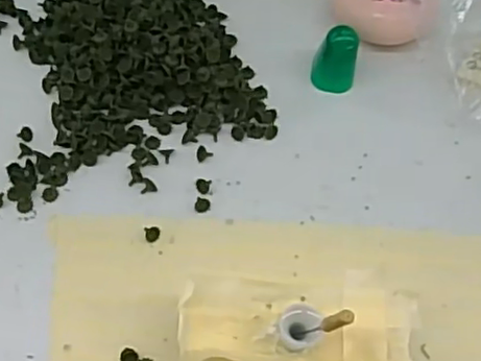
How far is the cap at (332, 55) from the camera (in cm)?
30.0
